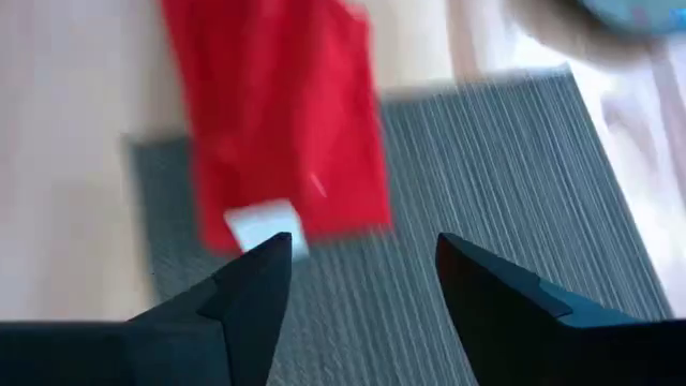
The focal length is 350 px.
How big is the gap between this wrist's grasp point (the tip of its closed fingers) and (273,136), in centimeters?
12.7

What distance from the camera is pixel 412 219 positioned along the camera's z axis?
253 millimetres

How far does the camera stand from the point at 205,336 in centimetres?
5.3

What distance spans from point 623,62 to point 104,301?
48.1cm

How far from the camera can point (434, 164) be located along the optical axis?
27.1 centimetres

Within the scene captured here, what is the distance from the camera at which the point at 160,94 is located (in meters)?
0.244

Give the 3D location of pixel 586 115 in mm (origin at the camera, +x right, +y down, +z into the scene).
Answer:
(220, -72, 312)

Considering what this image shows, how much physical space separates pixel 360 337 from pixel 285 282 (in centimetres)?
14.7

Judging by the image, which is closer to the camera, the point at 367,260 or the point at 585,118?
the point at 367,260

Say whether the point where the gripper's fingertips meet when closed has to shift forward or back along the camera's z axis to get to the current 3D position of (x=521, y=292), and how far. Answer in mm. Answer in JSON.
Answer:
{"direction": "back", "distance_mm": 42}

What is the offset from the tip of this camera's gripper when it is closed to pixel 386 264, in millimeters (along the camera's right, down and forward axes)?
(19, 30, 131)

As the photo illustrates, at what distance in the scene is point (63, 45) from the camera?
0.241 m

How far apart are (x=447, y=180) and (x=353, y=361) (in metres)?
0.146

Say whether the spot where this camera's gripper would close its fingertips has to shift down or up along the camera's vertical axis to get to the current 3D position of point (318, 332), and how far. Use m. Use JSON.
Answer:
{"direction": "down", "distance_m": 0.069}

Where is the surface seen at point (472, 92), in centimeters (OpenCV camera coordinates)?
(11.0, -8.7, 29.6)

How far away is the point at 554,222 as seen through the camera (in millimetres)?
275

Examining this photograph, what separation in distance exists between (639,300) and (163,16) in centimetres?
42.5

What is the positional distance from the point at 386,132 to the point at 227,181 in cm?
12.6

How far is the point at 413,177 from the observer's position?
0.864 ft

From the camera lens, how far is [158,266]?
21.3 cm

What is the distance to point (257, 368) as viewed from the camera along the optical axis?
0.076 metres

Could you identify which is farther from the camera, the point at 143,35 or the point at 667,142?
the point at 667,142

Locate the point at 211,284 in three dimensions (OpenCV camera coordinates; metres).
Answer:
(-0.027, 0.018, 0.070)
